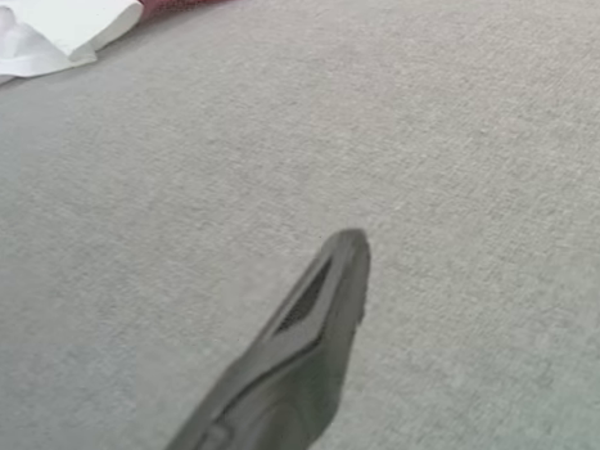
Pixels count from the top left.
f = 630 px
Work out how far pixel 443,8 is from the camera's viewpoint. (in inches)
13 in
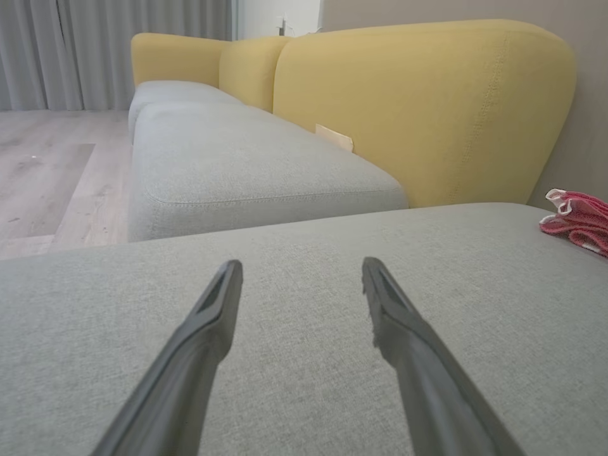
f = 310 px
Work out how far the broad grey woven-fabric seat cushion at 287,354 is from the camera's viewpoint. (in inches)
7 in
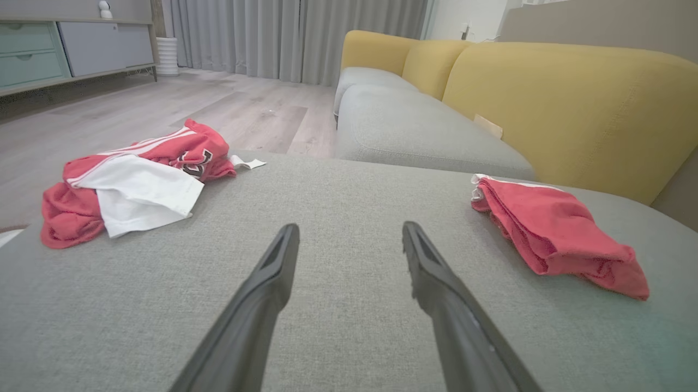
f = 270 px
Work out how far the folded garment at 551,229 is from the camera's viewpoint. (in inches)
11 in
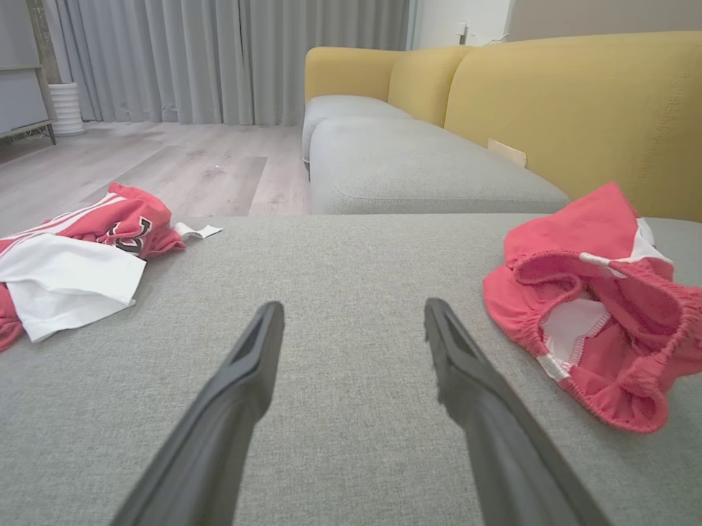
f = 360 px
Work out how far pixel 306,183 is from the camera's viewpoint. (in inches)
78 in
